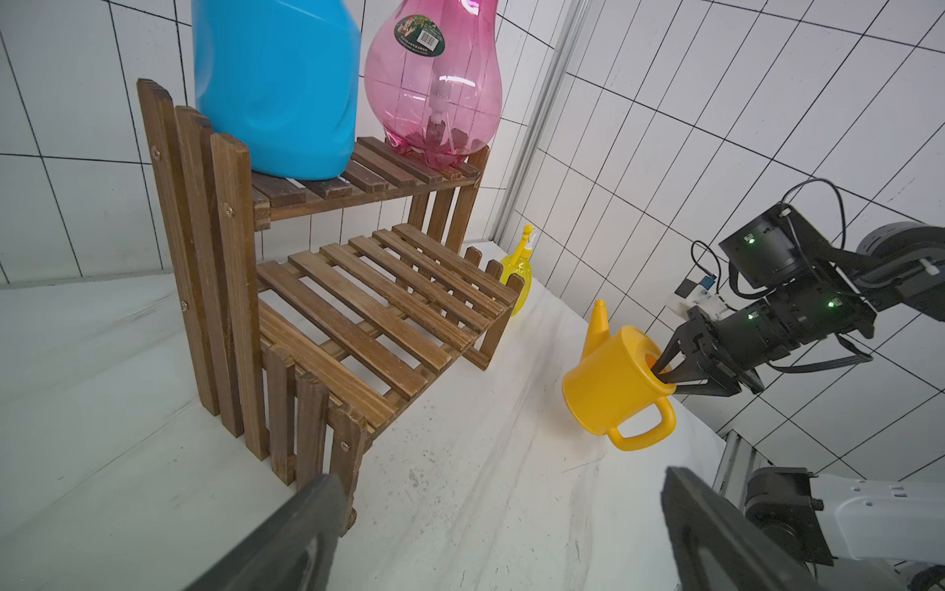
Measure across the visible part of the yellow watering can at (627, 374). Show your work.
Real size ~ 13.5 cm
Edge pixels: (584, 427), (653, 343)
Apparent size = sqrt((653 - 584)**2 + (427 - 343)**2) = 109 px
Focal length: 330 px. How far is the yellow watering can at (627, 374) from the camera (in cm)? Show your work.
Depth = focal length * real size / apparent size = 330 * 13.5 / 109 = 40.9 cm
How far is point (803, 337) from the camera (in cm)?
31.4
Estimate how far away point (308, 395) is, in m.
0.228
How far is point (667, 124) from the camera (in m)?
0.649
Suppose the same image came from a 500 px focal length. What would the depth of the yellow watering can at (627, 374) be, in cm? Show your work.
Depth = focal length * real size / apparent size = 500 * 13.5 / 109 = 61.9 cm
